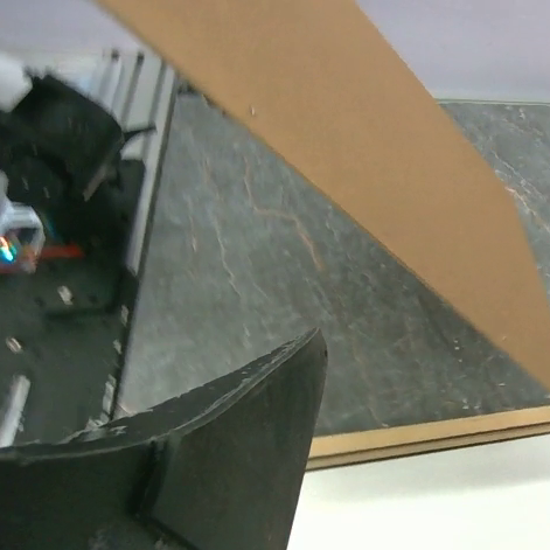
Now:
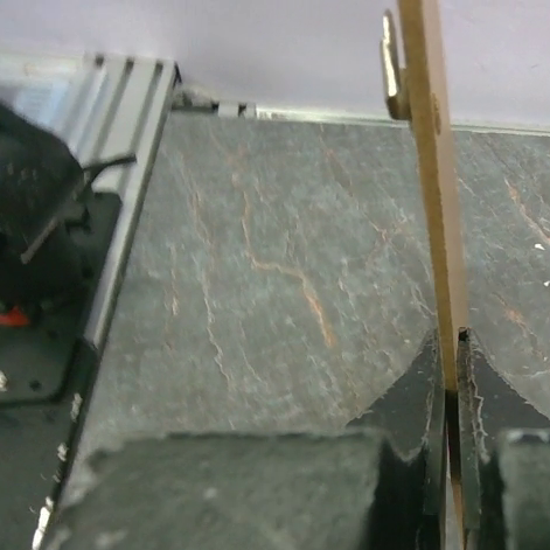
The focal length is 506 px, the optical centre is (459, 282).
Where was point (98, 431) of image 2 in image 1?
[144, 333]
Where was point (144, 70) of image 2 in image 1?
[152, 62]
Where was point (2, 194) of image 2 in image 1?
[69, 144]
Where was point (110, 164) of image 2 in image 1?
[136, 132]
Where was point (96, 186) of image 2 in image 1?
[124, 153]
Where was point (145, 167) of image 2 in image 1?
[161, 140]
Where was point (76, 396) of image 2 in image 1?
[124, 308]
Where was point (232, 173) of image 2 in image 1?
[234, 142]
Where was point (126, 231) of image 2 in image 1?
[150, 189]
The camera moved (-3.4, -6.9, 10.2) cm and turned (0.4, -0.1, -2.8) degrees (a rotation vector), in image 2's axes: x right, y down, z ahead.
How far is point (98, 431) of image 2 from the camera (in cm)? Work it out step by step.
In image 1: (144, 333)
Lens distortion: small
Without the rotation = (144, 333) rotated by (-0.4, 0.1, 2.8) degrees = (143, 321)
Parallax in y = 321 - 431 = -110 px
Pixels from centre = 321 - 282 = 39 px
Depth = (focal length × move down - pixels from centre × move ahead) / parallax = (506 × (-6.9) - 39 × 10.2) / (-110) = (-3491.4 - 397.8) / (-110) = -3889.2 / (-110) = 35.4 cm
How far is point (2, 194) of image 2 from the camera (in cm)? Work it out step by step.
In image 1: (69, 144)
Lens distortion: small
Without the rotation = (69, 144) rotated by (-0.4, 0.1, 2.8) degrees = (78, 129)
Parallax in x = 78 - 2 = 76 px
Pixels from centre = 78 - 459 = -381 px
Depth = (focal length × move right - pixels from centre × move ahead) / parallax = (506 × (-3.4) - (-381) × 10.2) / 76 = (-1720.4 - (-3886.2)) / 76 = 2165.8 / 76 = 28.5 cm
